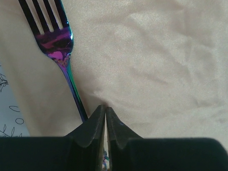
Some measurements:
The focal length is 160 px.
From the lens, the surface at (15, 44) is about 11.4 centimeters away.
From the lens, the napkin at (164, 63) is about 15.6 centimeters away.
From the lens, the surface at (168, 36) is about 15.0 centimeters away.
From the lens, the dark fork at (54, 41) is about 12.0 centimeters away.
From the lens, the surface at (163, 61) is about 15.5 centimeters away.
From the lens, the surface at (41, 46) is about 11.8 centimeters away.
